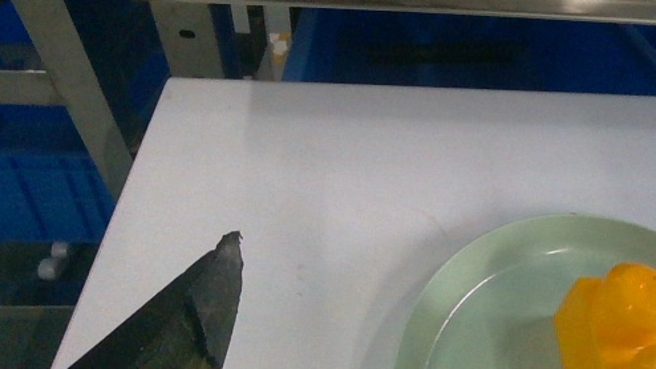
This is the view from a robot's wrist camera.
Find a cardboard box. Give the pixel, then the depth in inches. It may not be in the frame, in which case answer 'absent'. absent
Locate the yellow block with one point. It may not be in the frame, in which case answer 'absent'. (630, 364)
